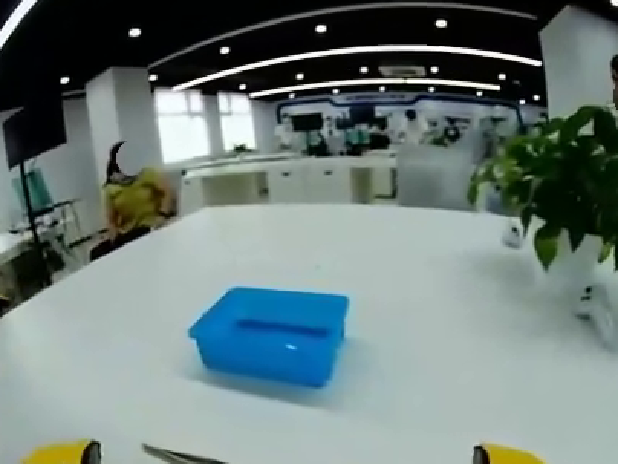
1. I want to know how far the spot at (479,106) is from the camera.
It's roughly 4.60 m from the lens.
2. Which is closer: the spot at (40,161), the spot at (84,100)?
The closer one is the spot at (40,161).
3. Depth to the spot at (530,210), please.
Roughly 0.45 m from the viewpoint.
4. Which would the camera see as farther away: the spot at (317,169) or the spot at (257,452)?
The spot at (317,169), I'd say.
